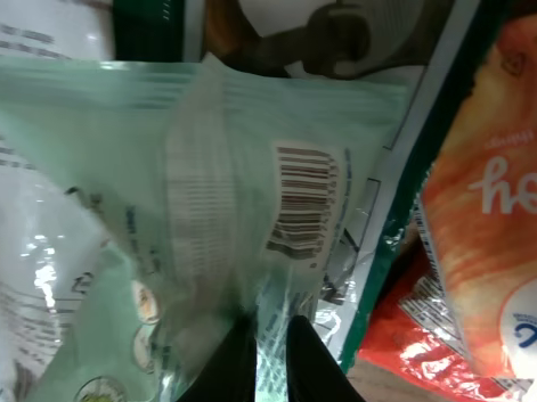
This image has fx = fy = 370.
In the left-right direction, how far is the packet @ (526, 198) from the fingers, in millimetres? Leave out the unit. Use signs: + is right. 53
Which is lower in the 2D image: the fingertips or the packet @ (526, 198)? the fingertips
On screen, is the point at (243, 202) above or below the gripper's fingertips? above
